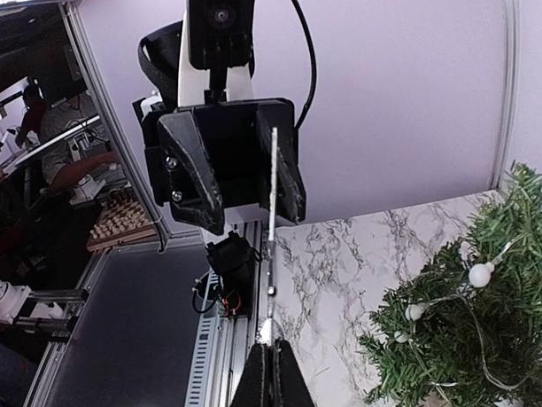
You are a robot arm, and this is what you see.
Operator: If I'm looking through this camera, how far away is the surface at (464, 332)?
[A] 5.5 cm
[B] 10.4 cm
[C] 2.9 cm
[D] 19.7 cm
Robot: [D] 19.7 cm
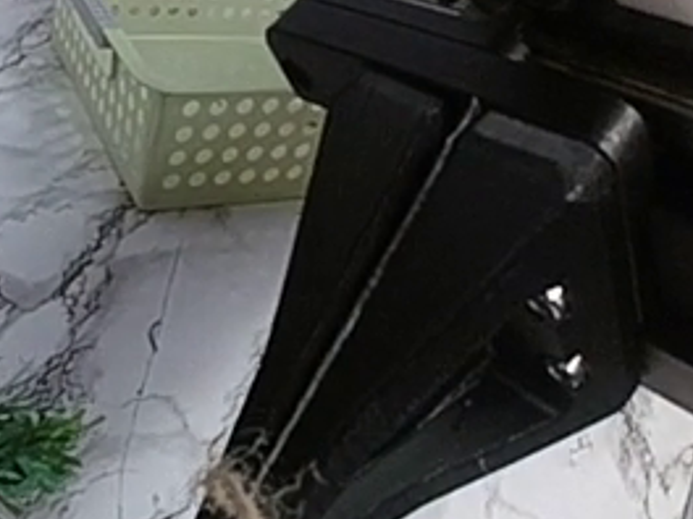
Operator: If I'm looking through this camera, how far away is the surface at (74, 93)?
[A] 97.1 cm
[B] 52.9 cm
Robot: [B] 52.9 cm
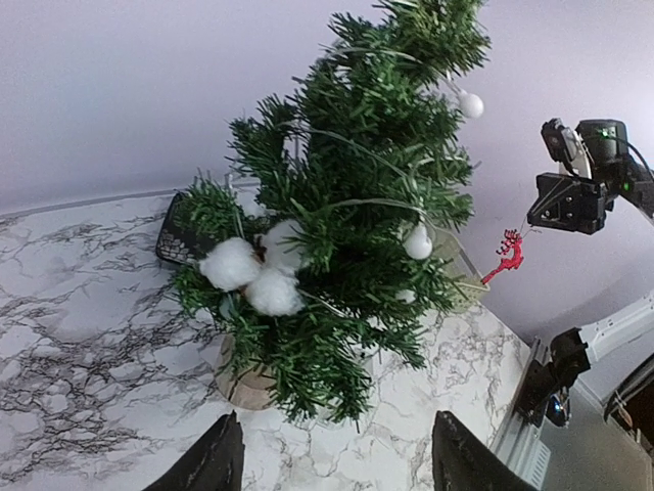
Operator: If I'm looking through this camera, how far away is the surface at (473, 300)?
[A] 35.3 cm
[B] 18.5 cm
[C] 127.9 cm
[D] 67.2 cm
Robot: [D] 67.2 cm
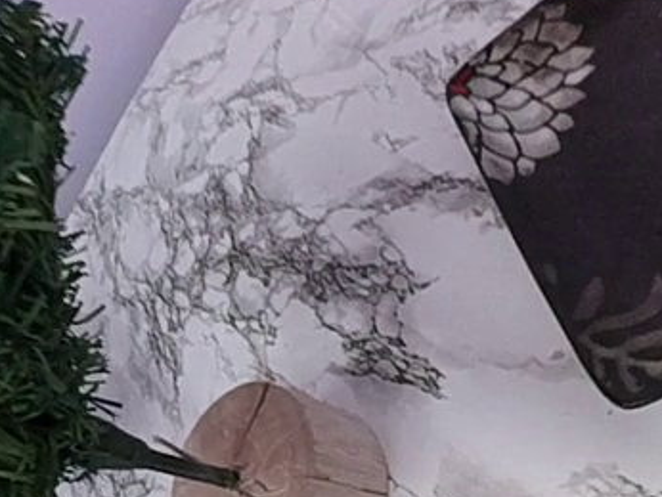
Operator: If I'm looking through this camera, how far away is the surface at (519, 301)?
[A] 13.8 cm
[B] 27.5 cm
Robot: [B] 27.5 cm
